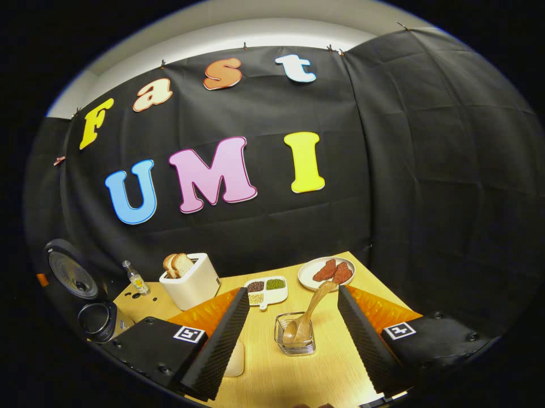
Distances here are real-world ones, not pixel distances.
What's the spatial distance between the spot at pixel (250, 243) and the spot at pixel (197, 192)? The distance is about 14.3 inches.
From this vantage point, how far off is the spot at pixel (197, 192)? It's about 30.4 inches away.
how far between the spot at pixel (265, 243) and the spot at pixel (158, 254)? I get 22.4 inches.
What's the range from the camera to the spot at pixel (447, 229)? Approximately 20.3 inches.
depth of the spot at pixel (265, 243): 33.4 inches, roughly.
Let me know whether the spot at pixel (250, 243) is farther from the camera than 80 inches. No
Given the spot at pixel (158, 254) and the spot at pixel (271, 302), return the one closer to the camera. The spot at pixel (271, 302) is closer to the camera.
